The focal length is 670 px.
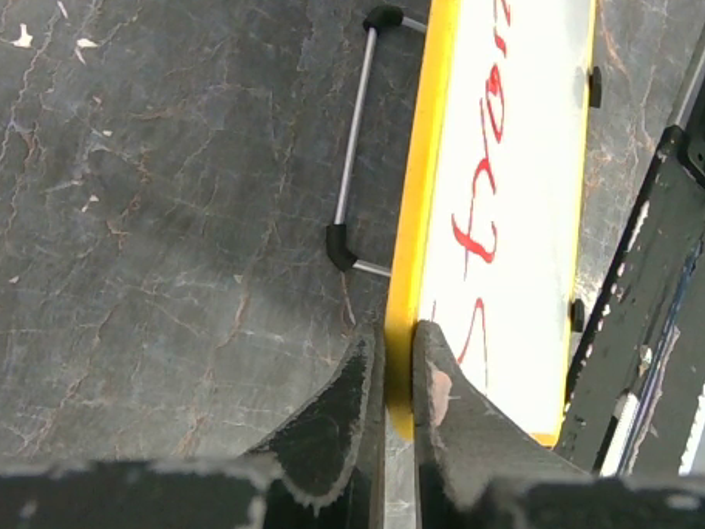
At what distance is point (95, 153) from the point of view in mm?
311

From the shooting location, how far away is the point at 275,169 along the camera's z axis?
1.144 ft

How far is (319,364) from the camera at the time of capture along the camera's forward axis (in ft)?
1.14

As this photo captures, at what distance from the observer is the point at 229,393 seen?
0.33 metres

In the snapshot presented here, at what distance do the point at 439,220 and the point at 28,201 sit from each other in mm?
217

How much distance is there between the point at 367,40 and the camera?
0.38 m

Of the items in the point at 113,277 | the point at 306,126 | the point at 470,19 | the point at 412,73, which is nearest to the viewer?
the point at 470,19

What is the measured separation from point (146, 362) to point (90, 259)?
0.05 meters

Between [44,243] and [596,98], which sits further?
[596,98]

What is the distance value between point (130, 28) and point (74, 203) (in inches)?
3.50

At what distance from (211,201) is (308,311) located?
73 mm

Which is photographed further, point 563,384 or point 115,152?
point 563,384

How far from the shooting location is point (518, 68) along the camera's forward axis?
0.22 m

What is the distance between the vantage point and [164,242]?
0.32 metres

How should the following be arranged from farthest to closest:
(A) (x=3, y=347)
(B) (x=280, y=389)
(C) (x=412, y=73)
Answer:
1. (C) (x=412, y=73)
2. (B) (x=280, y=389)
3. (A) (x=3, y=347)

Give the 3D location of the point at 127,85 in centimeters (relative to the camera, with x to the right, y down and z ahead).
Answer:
(-10.5, -8.4, 32.1)

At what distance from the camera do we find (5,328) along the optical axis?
0.29 meters

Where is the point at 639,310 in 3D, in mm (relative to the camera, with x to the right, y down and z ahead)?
(204, 32, 458)

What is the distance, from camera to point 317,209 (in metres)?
0.36

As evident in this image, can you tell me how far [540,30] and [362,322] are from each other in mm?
174

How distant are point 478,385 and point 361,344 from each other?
0.08m

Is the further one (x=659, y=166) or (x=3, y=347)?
(x=659, y=166)

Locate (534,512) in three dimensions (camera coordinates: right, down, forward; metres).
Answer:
(0.009, 0.012, 0.032)
